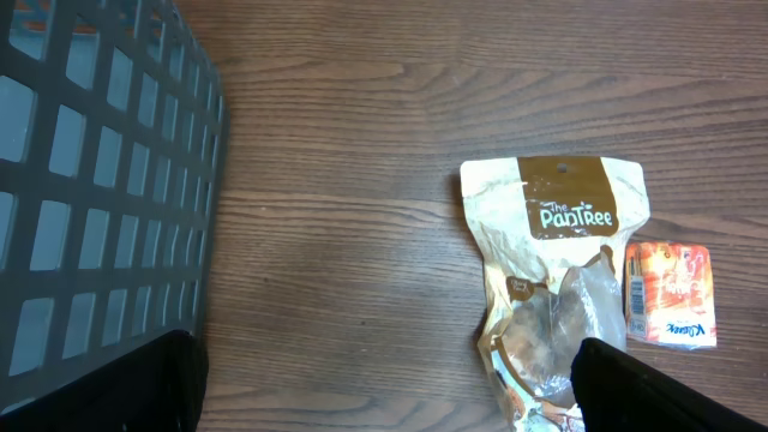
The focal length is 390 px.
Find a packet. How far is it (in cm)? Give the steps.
Pixel: (670, 292)
Edge pixels: (670, 244), (670, 346)
Size in pixels = 346 − 244 = 102 px
Real size ≈ 7.6 cm
Distance = focal length × real size / size in pixels = 390 × 7.6 / 102 = 29.1 cm
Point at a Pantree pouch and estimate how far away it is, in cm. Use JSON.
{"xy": [556, 209], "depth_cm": 28.1}
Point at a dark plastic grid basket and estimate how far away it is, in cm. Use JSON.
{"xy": [115, 114], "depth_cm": 17.5}
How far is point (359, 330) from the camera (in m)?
0.32
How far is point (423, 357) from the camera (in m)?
0.32
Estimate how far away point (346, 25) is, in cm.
35.3
